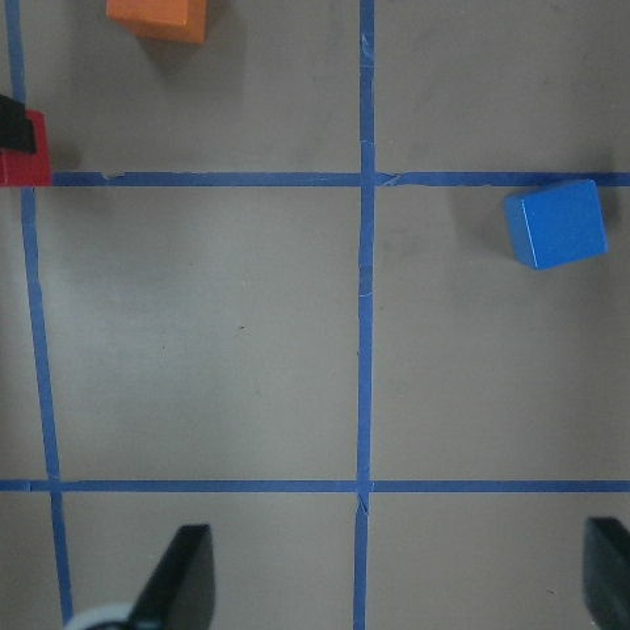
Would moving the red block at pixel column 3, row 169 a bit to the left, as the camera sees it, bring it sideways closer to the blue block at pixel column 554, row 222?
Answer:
No
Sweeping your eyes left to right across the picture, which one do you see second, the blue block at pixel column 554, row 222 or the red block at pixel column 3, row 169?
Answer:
The blue block
